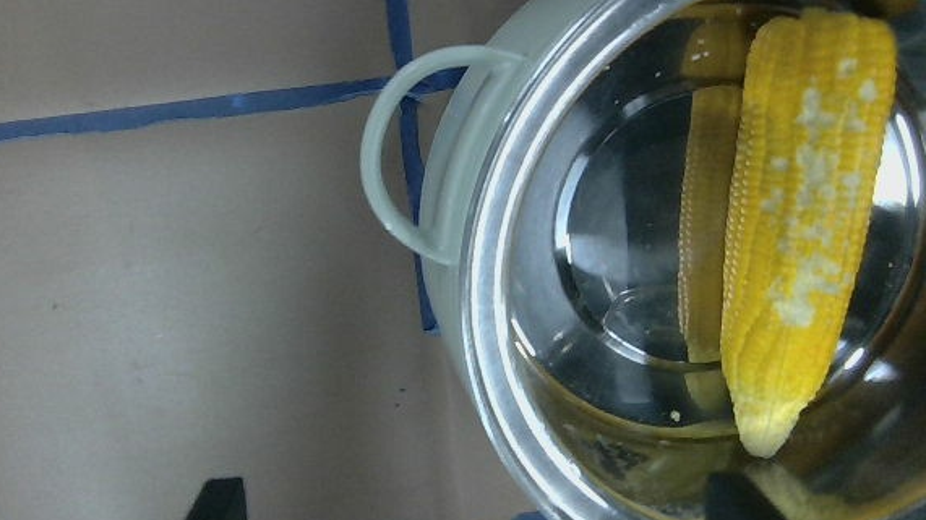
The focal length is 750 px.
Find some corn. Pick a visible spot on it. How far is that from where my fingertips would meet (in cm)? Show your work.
Where the fingertips would meet: pixel (469, 492), depth ≈ 16.0 cm
Corn: pixel (819, 67), depth ≈ 27.3 cm
Forward = object depth - fingertip depth = 27.3 - 16.0 = 11.3 cm
Right of the fingertips ≈ 13.6 cm
Down from the fingertips ≈ -11.4 cm
Total distance = sqrt(forward^2 + right^2 + down^2) = sqrt(11.3^2 + 13.6^2 + (-11.4)^2) = 21.0 cm
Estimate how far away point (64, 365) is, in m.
0.37
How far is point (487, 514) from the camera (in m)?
0.40
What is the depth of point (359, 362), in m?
0.38
